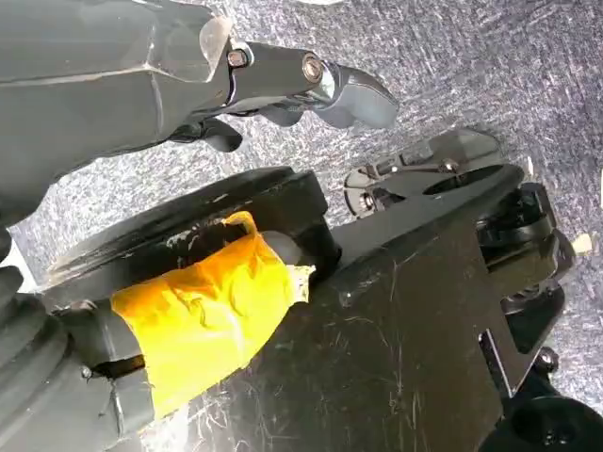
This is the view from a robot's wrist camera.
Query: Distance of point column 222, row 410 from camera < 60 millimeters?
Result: no
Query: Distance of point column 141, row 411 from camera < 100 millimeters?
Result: yes
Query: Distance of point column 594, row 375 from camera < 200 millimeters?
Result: no
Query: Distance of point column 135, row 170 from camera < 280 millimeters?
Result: no
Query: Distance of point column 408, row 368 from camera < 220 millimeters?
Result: yes
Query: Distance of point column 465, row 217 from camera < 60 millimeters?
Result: no
